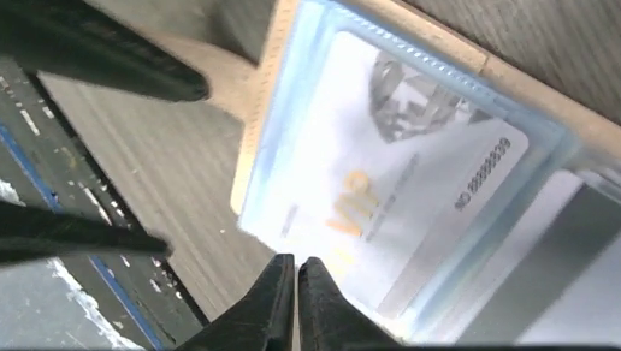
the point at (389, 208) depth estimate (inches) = 6
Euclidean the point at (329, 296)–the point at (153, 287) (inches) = 8
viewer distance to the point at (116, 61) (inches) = 5
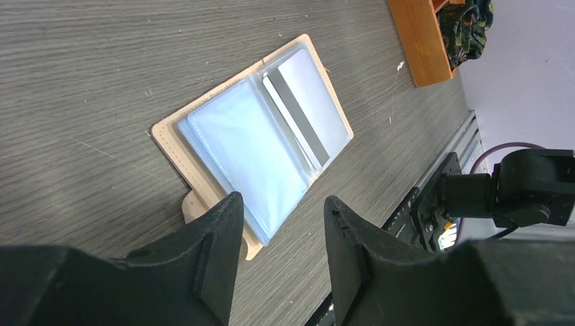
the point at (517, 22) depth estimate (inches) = 20
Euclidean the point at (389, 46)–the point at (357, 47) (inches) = 3
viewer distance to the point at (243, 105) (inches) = 8
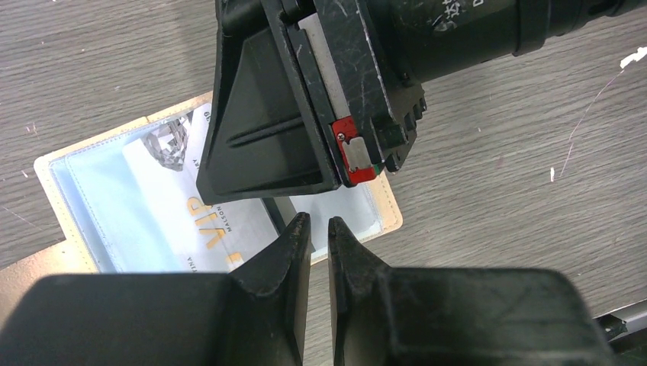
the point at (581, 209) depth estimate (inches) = 8
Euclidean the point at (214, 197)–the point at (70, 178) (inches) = 3
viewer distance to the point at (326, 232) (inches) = 7
